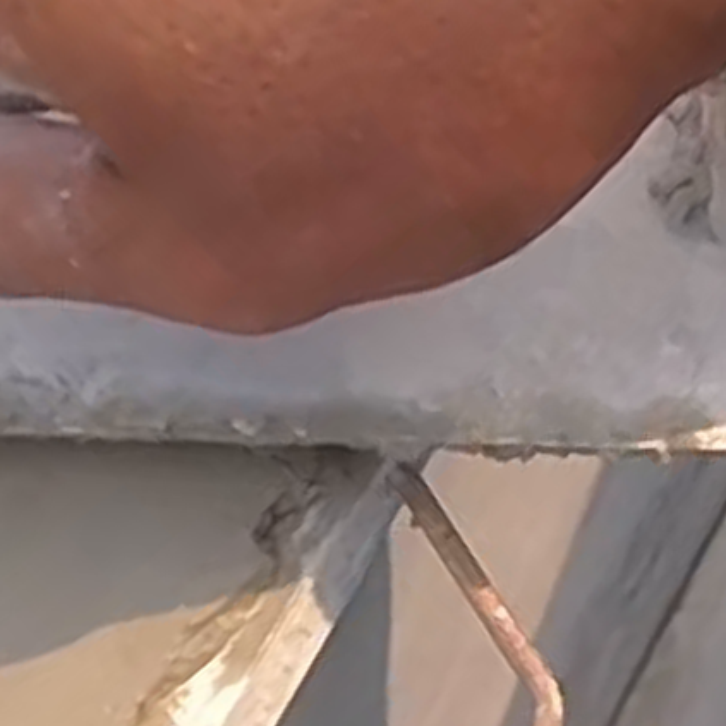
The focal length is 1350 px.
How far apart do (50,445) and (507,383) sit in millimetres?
68

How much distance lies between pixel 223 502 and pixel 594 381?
2.32 inches

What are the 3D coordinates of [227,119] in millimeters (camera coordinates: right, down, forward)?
(-12, -22, 130)

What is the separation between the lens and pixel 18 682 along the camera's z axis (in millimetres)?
207

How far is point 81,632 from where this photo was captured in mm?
206

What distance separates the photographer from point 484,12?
0.399 ft

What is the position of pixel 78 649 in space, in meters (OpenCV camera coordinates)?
(-0.042, 0.043, 0.206)

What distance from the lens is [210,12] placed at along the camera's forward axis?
0.12 metres

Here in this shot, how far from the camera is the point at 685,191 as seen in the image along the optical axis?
8.10 inches

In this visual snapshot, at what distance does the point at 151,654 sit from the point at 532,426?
0.07 m

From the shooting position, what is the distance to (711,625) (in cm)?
162.9

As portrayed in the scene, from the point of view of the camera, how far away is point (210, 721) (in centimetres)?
20.2

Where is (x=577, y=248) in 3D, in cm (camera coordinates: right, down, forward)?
(3.3, -1.8, 20.6)

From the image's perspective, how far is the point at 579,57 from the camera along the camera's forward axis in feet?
0.41

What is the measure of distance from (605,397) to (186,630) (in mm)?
72

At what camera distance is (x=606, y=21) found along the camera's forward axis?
0.396 ft

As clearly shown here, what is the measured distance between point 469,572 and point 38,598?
67mm

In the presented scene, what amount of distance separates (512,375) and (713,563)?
1.52 metres

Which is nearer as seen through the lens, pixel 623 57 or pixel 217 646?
pixel 623 57
